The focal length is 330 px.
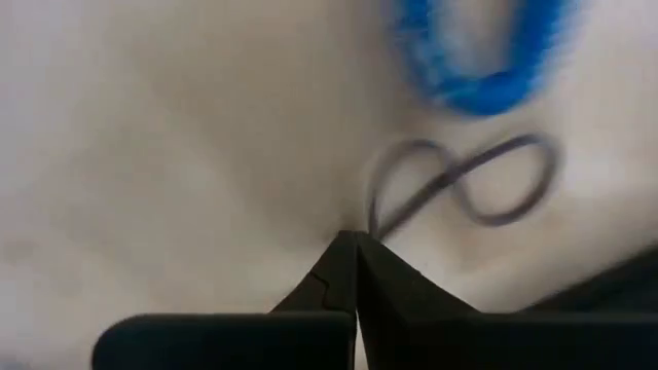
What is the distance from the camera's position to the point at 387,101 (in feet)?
0.306

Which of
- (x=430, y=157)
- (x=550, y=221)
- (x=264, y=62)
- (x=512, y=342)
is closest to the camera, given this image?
(x=512, y=342)

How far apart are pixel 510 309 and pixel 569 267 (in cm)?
3.0

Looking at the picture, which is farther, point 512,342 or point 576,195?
point 576,195

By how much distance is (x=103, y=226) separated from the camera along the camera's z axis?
97mm

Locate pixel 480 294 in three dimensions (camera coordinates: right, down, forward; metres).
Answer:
(0.063, 0.044, 0.136)

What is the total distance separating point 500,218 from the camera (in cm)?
11.9

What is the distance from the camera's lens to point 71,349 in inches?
4.56

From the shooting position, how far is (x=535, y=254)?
0.428 ft

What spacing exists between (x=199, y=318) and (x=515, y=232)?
122 millimetres

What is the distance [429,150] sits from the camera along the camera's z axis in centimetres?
10.2

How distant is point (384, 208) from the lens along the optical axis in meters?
0.109

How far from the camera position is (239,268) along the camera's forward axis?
0.111 metres

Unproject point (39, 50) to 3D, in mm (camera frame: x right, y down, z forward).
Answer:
(-65, -31, 75)

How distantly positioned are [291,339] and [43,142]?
8.8 centimetres

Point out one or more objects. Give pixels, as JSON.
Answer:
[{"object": "thin dark looped band", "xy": [463, 185]}]

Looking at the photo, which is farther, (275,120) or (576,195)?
(576,195)

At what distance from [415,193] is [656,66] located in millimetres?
82
